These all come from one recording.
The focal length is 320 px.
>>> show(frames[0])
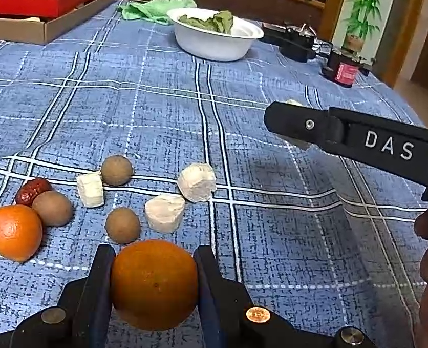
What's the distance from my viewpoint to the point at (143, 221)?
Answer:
around 207 mm
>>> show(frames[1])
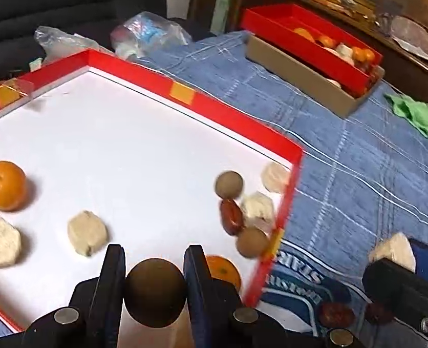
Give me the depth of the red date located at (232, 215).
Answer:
around 228 mm
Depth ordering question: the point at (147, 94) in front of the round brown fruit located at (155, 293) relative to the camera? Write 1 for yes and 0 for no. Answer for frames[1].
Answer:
0
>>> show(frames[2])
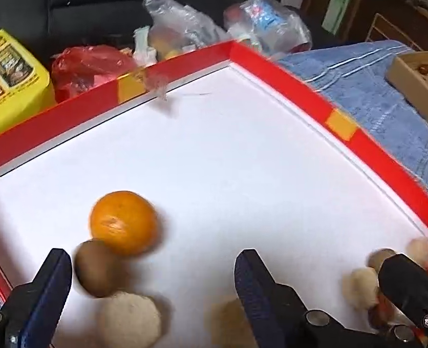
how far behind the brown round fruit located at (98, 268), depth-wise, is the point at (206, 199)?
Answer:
around 73 mm
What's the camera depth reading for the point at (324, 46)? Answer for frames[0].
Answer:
around 652 mm
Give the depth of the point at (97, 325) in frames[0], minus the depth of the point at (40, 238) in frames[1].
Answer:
-101 mm
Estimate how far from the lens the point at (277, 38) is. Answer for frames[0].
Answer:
around 565 mm
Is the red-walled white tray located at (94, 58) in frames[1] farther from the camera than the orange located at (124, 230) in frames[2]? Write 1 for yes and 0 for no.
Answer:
1
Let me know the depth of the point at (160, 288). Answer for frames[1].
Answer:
around 104 mm
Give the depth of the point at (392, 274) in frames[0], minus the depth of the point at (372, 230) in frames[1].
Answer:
-69 mm
